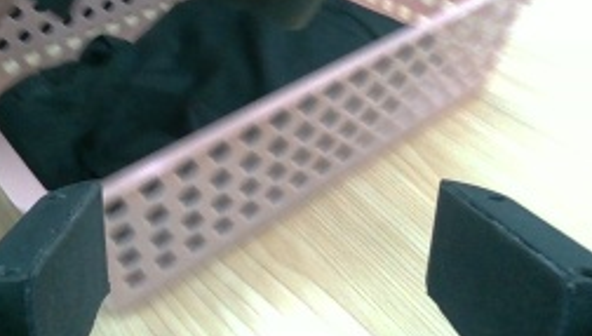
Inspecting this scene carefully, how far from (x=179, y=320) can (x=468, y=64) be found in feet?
0.68

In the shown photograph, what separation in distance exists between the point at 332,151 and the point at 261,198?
0.04 meters

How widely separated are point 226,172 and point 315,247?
0.07 metres

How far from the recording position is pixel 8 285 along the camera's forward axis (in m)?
0.06

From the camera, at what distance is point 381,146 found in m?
0.29

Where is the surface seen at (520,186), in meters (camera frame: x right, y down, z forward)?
(0.116, 0.010, 0.285)

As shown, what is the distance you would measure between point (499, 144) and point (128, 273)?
21.9 cm

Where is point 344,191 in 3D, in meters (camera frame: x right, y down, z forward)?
(0.024, 0.013, 0.275)

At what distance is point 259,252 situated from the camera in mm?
245

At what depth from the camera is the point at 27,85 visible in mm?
293

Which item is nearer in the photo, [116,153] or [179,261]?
[179,261]

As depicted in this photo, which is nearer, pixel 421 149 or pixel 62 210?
pixel 62 210

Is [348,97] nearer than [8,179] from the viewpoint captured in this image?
No

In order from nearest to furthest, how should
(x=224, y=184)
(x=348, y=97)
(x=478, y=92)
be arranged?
(x=224, y=184) → (x=348, y=97) → (x=478, y=92)

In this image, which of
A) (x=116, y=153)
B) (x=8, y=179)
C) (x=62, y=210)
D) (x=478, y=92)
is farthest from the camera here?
(x=478, y=92)

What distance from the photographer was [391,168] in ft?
0.95

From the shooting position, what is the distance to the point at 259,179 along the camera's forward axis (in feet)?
0.73

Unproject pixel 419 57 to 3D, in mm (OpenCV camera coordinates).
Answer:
(57, -52, 252)

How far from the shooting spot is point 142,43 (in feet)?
1.10

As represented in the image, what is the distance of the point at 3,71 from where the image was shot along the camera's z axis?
12.12 inches

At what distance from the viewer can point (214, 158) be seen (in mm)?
192

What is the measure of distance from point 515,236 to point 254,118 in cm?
12.5

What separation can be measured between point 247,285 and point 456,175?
0.13 m
